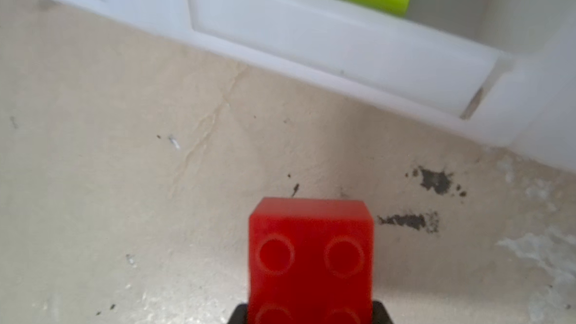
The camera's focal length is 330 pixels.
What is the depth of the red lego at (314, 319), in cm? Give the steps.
Actual size ~ 3.0 cm
Edges: (248, 318), (370, 321)
Size in the image = sqrt((370 - 248)**2 + (321 - 318)**2) = 122 px
Depth = focal length * actual size / size in the image = 330 * 3.0 / 122 = 8.1 cm
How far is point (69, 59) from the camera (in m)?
0.149
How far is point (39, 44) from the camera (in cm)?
15.0
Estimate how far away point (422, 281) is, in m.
0.133
